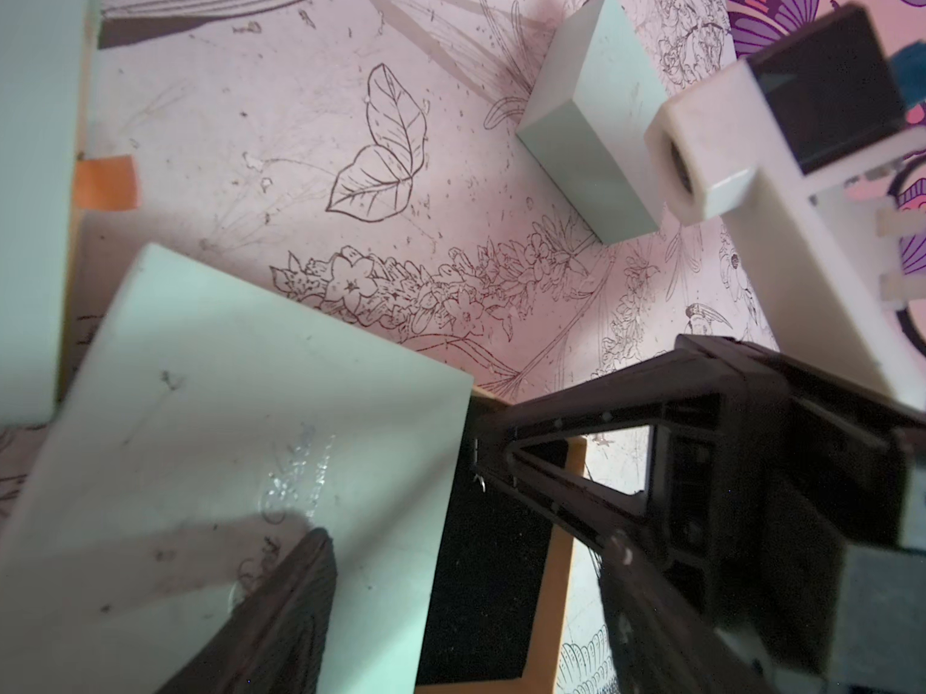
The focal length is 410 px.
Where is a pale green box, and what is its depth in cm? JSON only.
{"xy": [600, 94], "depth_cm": 20.3}
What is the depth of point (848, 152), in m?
0.095
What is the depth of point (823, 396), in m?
0.103
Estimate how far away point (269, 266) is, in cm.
12.9
